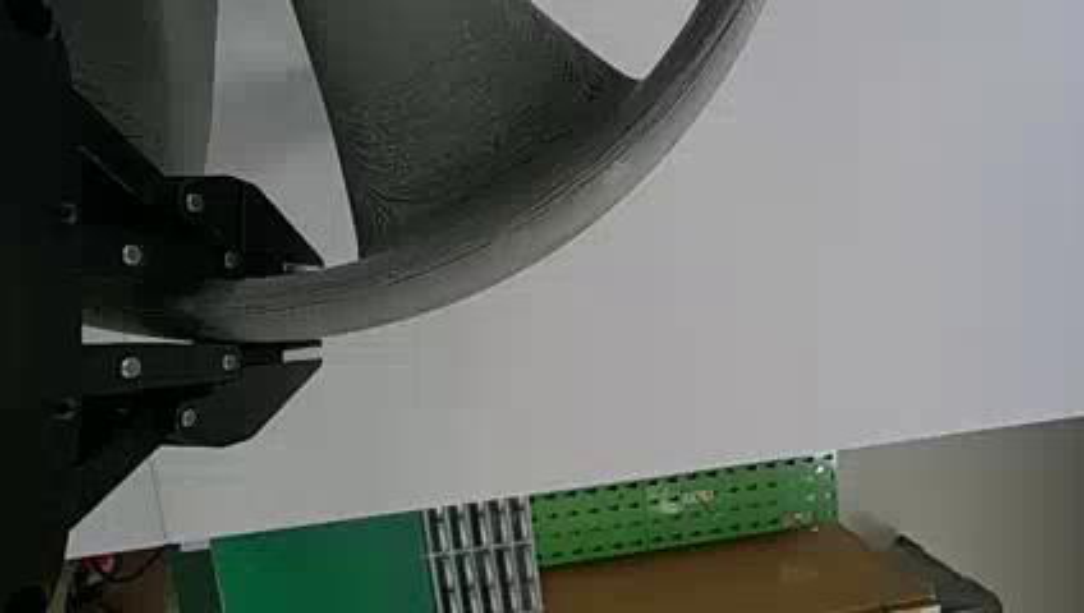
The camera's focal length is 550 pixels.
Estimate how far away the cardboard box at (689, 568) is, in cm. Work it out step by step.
Real span ≈ 72.6 cm
Endpoints: (561, 568), (893, 568)
Span in pixels = 893 - 561 = 332 px
Depth = focal length × real span / span in pixels = 550 × 72.6 / 332 = 120.3 cm
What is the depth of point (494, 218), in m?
0.121
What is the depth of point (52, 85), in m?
0.076
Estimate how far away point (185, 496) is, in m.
0.368
